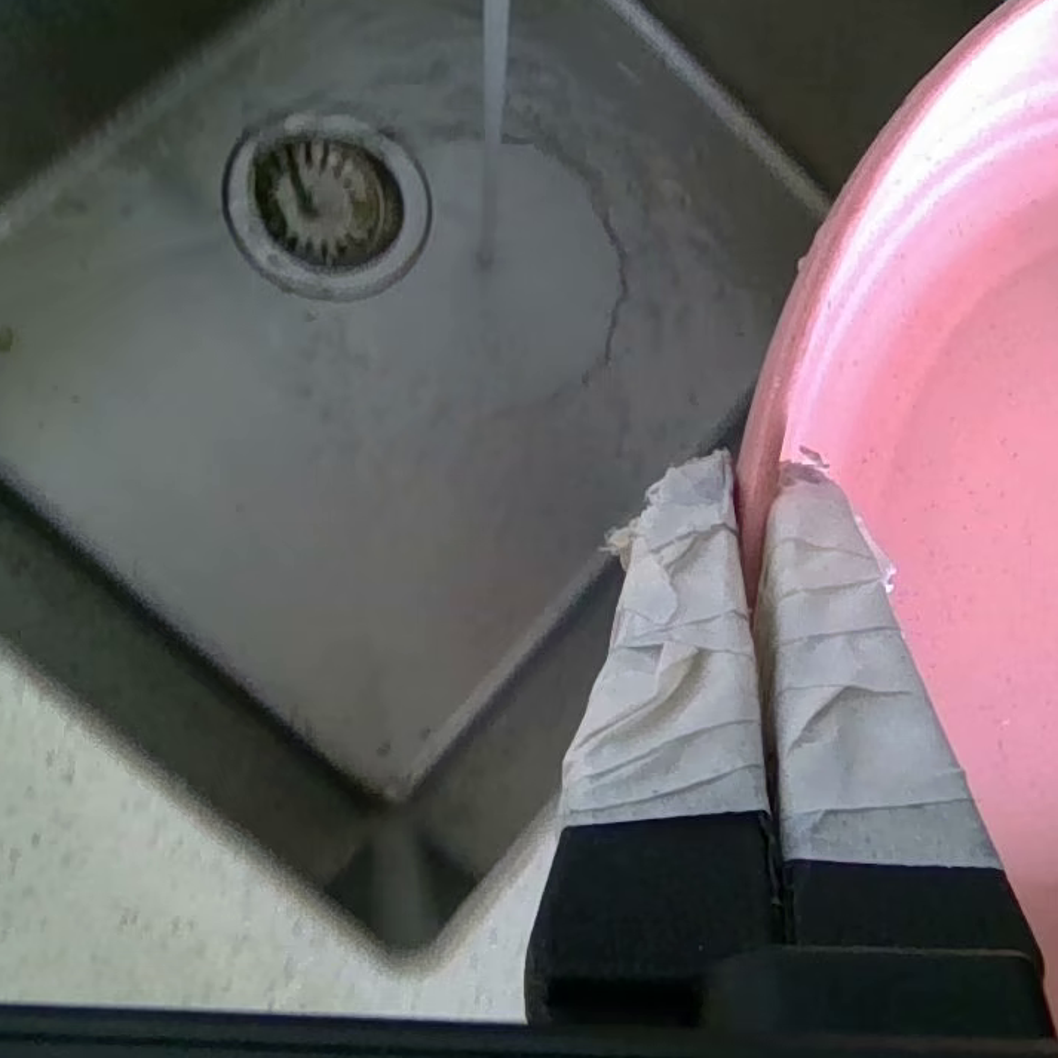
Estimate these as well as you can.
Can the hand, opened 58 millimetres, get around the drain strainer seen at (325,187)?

No.

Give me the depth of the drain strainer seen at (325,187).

Roughly 58.1 centimetres.

